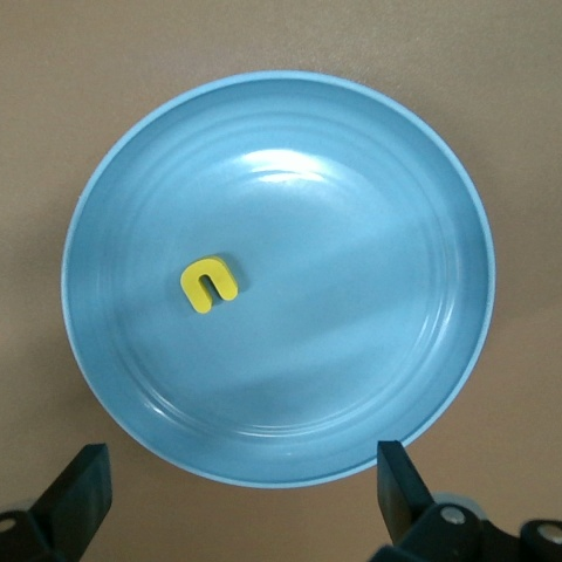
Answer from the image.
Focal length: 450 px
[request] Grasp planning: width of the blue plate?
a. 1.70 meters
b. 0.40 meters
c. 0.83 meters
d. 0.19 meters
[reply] d
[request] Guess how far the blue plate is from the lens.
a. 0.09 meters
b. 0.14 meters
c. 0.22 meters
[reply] c
